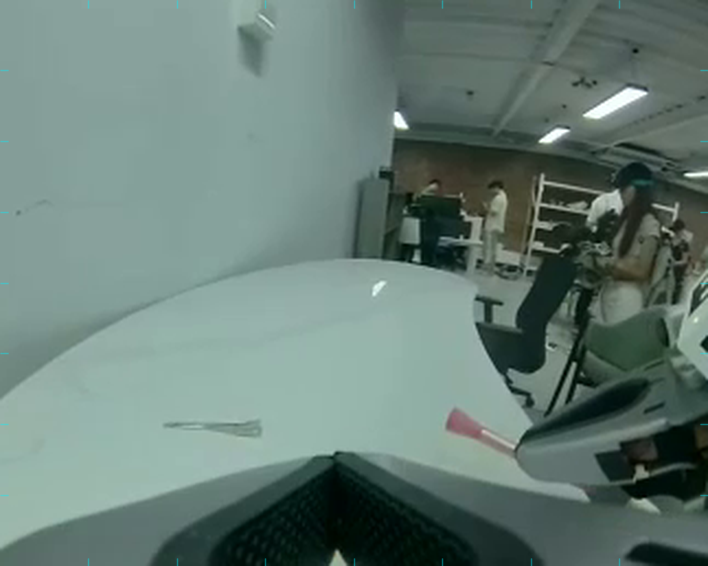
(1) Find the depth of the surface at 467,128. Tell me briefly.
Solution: Somewhere near 4435 mm.
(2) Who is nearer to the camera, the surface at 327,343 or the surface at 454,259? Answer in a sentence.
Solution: The surface at 327,343 is the nearer one.
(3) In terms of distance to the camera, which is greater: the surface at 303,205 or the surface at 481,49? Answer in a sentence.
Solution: The surface at 481,49 is the farther one.
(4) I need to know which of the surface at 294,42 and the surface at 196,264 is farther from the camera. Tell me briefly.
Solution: Probably the surface at 294,42.
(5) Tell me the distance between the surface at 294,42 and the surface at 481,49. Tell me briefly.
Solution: Approximately 3045 mm.
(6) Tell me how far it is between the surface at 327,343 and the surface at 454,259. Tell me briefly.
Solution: Estimated: 4253 mm.
